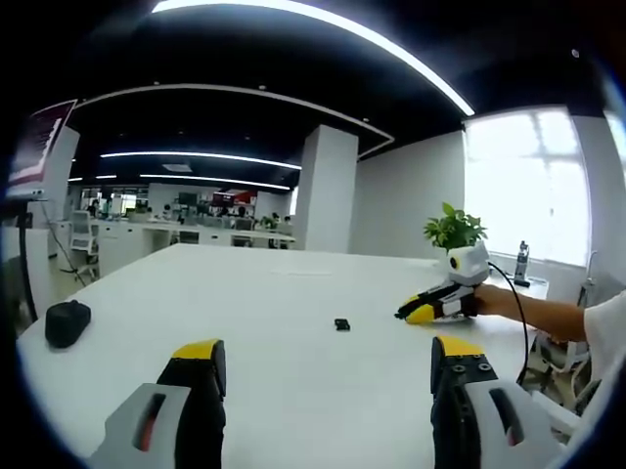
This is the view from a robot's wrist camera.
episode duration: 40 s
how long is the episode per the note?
The episode is 40 s long.
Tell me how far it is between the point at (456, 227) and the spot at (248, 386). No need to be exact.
1.1 metres
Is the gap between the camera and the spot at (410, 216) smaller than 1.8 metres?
no
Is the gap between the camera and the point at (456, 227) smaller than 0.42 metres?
no
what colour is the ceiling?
The ceiling is black.
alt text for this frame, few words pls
Gripper view of a tabletop in an office
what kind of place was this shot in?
It's an open-plan office with desks in the background.
